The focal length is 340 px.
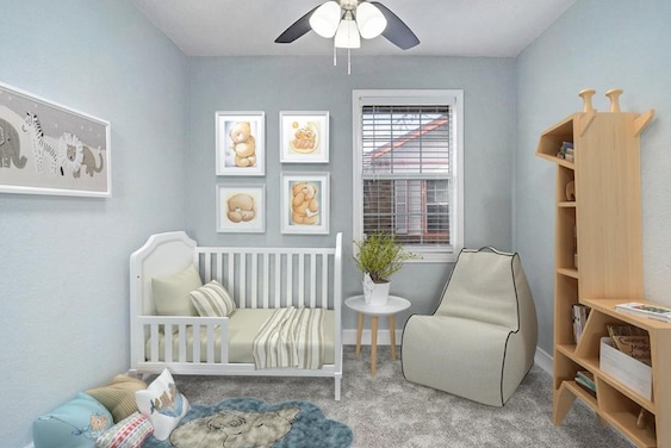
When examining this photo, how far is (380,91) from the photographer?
9.49 ft

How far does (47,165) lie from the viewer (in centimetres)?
161

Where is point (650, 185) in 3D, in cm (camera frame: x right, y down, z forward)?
(153, -19, 159)

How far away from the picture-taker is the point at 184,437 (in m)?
1.79

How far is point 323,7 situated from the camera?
149 cm

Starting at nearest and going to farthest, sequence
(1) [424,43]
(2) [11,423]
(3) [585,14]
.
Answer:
(2) [11,423] < (3) [585,14] < (1) [424,43]

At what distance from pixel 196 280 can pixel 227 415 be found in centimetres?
99

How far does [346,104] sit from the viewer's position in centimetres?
293

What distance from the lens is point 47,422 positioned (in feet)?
4.99

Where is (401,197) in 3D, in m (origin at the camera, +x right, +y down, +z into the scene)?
(0.59, -0.24, 3.00)

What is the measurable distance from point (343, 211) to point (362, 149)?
1.89 ft

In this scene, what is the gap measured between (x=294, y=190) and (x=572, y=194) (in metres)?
2.00

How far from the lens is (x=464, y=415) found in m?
1.96

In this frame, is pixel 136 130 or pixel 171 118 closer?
pixel 136 130

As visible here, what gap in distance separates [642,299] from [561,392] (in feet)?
2.10

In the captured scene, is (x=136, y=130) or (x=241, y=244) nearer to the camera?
(x=136, y=130)

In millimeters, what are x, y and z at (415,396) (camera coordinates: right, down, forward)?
(512, 1093, 2166)

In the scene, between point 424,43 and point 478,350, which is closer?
point 478,350

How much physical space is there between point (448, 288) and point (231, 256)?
1.79 m

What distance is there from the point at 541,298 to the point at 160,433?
2.60 m

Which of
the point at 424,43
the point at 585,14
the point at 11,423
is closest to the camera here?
the point at 11,423

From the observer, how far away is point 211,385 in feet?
7.64

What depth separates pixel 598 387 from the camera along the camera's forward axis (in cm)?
154
